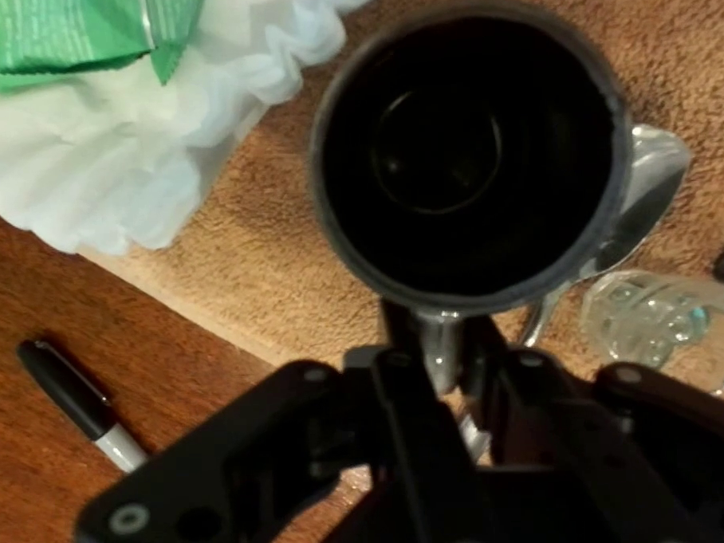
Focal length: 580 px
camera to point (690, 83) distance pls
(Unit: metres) 0.217 m
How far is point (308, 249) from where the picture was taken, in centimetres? 22.6 cm
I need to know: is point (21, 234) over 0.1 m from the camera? yes
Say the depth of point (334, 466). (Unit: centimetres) 12.2 cm
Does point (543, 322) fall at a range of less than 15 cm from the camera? no
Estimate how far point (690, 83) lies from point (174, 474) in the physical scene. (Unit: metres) 0.217 m
